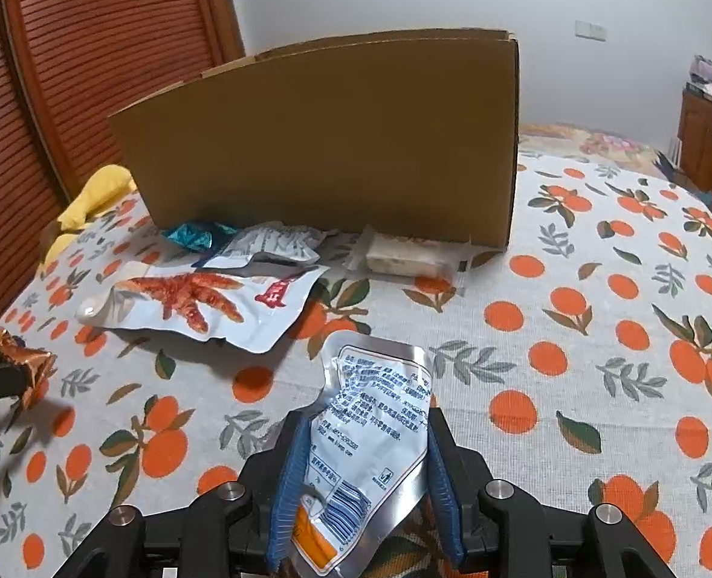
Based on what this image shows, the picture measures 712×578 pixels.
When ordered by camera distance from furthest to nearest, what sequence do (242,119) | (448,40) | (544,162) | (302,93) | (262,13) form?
(262,13) → (544,162) → (242,119) → (302,93) → (448,40)

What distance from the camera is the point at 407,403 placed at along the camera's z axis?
10.6cm

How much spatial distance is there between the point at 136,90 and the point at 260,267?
3.153 feet

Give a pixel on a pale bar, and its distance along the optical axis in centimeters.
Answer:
(409, 257), 19.5 centimeters

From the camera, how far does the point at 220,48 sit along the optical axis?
103.2cm

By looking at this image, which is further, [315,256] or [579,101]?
[579,101]

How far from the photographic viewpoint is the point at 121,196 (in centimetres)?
61.9

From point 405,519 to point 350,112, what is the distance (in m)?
0.189

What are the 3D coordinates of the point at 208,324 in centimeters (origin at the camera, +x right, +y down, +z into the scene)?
(-7.3, 1.6, 17.4)

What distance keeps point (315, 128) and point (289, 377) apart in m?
0.135

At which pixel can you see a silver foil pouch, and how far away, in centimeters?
[373,438], 10.0 centimeters

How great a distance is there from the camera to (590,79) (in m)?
1.444

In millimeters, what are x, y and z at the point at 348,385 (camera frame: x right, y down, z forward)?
(-2, 30, 116)

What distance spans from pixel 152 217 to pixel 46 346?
0.151m

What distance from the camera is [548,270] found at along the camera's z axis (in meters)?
0.190

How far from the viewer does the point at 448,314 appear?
6.97 inches

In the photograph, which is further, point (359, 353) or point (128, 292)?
point (128, 292)

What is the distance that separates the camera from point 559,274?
18.7 cm

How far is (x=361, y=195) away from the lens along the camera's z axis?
22.0 cm
